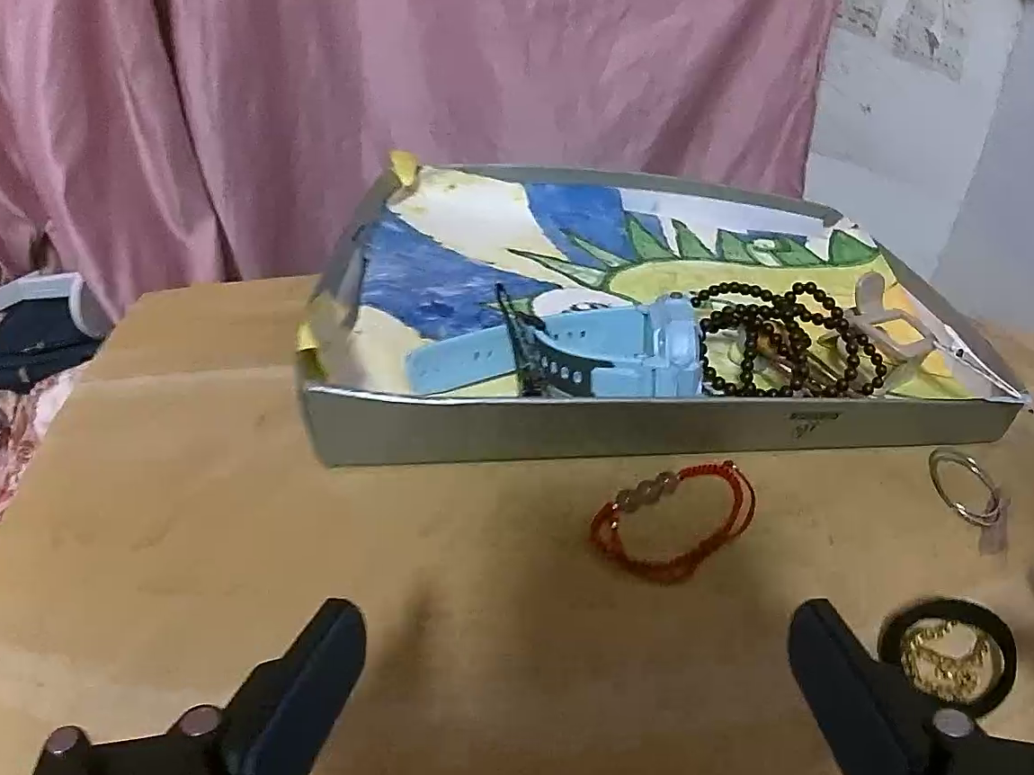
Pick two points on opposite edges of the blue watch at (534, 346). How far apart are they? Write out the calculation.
True size ~ 10.4 cm
Edge pixels: (415, 349), (699, 344)
Apparent size = sqrt((699 - 415)**2 + (349 - 344)**2) = 284 px
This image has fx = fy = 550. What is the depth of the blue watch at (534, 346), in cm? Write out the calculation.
Depth = focal length * true size / apparent size = 550 * 10.4 / 284 = 20.1 cm
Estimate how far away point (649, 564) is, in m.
0.173
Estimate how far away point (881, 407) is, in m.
0.198
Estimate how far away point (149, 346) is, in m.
0.223
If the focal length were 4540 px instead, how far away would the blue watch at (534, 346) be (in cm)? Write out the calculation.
Depth = focal length * true size / apparent size = 4540 * 10.4 / 284 = 166.3 cm
